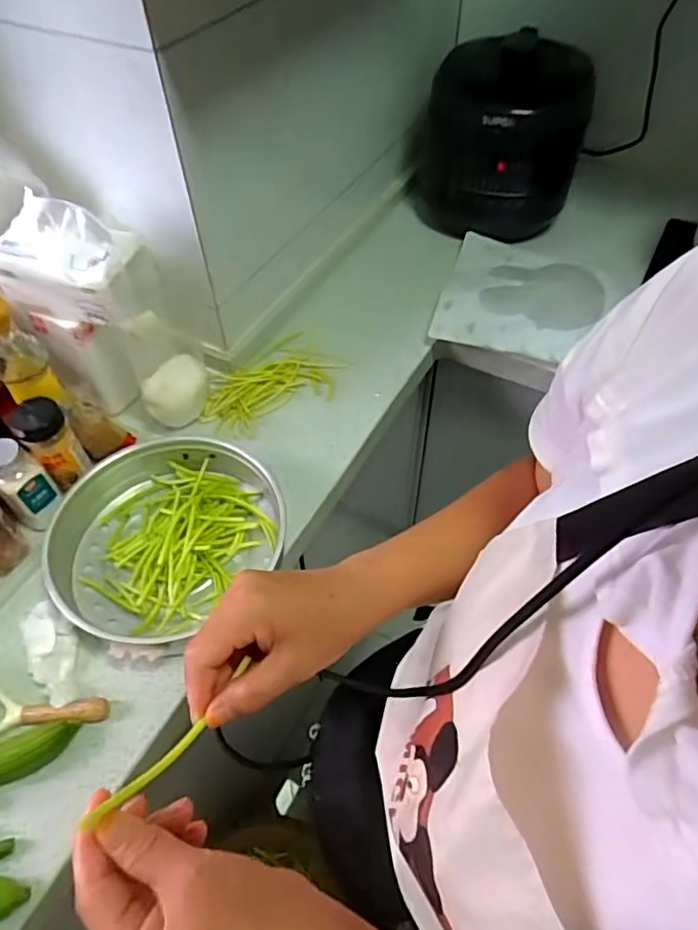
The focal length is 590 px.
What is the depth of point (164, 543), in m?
0.648
